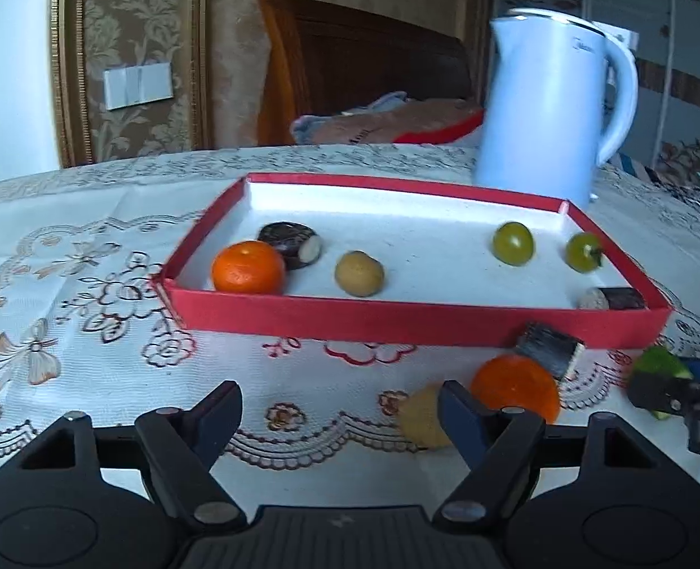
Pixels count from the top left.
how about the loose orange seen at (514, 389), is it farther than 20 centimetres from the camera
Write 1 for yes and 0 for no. 0
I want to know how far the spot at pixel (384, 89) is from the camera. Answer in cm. Approximately 155.4 centimetres.
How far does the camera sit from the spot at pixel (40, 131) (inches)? Approximately 25.5 inches.
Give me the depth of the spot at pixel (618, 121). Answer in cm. Approximately 42.8 centimetres.
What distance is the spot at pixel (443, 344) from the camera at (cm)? Approximately 23.2 centimetres.
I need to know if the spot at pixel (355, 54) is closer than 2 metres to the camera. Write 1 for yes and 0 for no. 1
